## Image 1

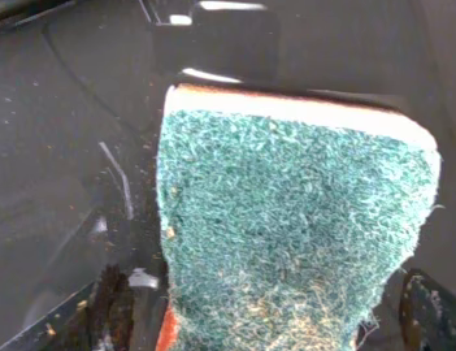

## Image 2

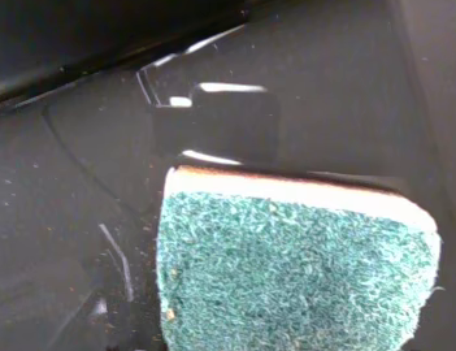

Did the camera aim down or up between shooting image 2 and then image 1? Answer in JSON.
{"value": "down"}
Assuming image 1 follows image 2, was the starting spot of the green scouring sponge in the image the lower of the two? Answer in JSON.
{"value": "yes"}
